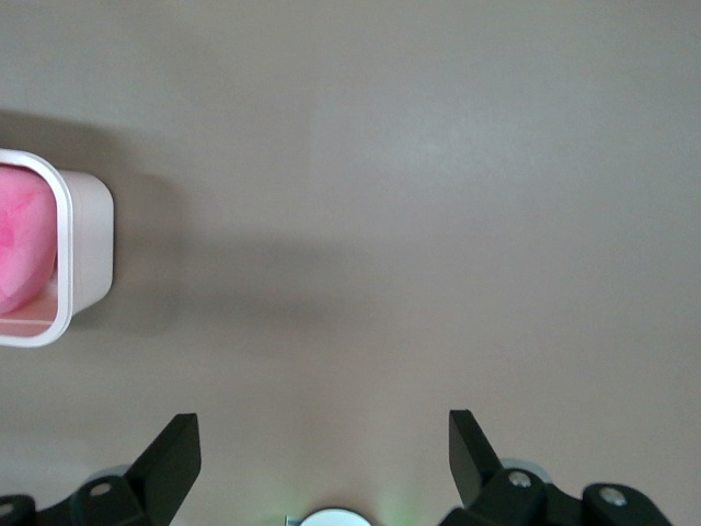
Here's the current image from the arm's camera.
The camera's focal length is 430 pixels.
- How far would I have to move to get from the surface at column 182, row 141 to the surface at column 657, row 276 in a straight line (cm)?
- ~71.6 centimeters
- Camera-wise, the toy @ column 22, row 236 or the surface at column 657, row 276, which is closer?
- the toy @ column 22, row 236
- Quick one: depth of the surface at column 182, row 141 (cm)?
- ~60.6 centimeters
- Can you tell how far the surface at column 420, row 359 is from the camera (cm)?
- ~65.5 centimeters
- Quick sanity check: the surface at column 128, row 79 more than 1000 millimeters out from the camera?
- no
